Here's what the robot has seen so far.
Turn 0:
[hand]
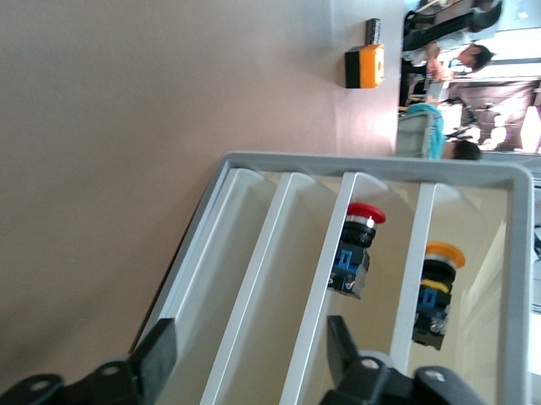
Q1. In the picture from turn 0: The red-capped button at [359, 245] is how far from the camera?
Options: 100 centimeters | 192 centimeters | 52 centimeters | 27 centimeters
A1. 27 centimeters

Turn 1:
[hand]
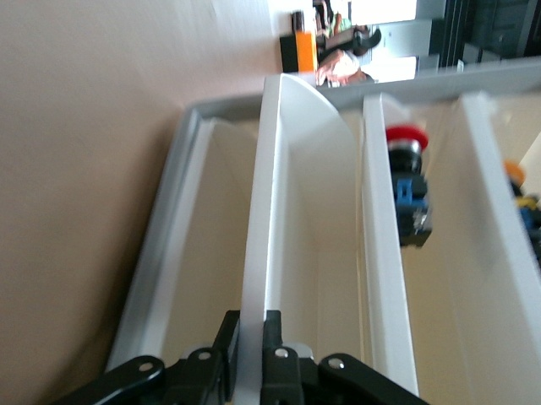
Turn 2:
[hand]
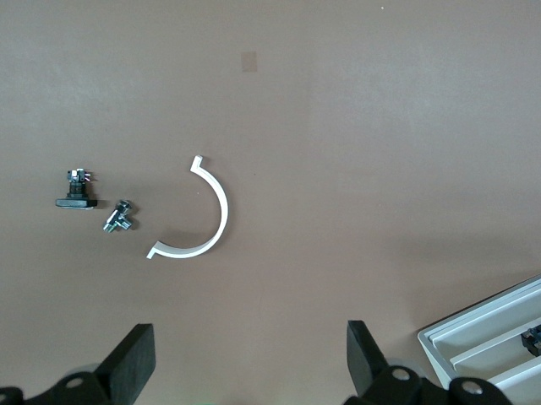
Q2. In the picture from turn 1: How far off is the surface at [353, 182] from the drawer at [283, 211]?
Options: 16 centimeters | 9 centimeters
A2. 9 centimeters

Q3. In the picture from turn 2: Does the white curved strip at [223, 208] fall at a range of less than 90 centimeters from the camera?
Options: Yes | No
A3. Yes

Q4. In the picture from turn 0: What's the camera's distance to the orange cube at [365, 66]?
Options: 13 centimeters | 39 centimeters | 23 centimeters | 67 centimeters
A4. 67 centimeters

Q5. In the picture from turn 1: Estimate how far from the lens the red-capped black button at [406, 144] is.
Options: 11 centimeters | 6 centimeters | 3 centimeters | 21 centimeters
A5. 21 centimeters

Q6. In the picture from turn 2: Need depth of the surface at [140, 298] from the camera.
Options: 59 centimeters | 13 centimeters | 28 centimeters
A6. 59 centimeters

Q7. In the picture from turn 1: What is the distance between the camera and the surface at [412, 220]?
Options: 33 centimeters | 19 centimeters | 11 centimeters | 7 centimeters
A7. 19 centimeters

